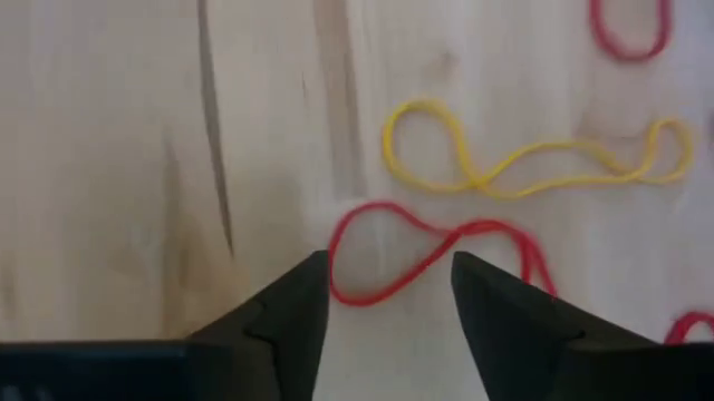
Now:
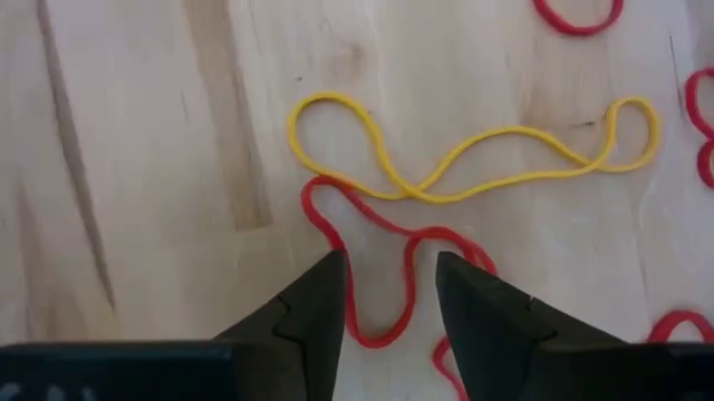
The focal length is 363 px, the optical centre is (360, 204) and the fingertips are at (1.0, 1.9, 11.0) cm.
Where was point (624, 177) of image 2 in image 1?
[659, 188]
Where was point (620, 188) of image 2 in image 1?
[656, 197]
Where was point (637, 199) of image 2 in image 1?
[670, 209]
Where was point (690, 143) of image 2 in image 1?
out of view
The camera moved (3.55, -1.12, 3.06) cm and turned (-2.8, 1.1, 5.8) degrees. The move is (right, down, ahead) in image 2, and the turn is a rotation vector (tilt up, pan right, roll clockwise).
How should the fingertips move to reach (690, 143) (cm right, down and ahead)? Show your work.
In image 1: out of view, so can't triangulate
Depth ≈ 13.7 cm
Right of the camera ≈ 12.7 cm
Down from the camera ≈ -2.3 cm
From the fingertips = (right, down, depth) − fingertips = (12.7, -2.3, 13.7) − (1.0, 1.9, 11.0) = (11.7, -4.2, 2.7) cm
Would closing now pinch that exact spot? no
